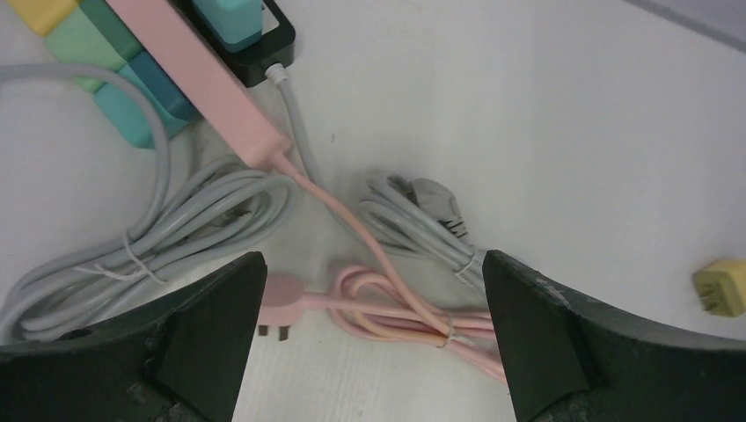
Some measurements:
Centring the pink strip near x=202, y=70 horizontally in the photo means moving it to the right.
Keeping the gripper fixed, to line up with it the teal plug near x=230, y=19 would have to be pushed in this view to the right.
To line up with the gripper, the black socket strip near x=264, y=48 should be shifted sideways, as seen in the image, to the right.
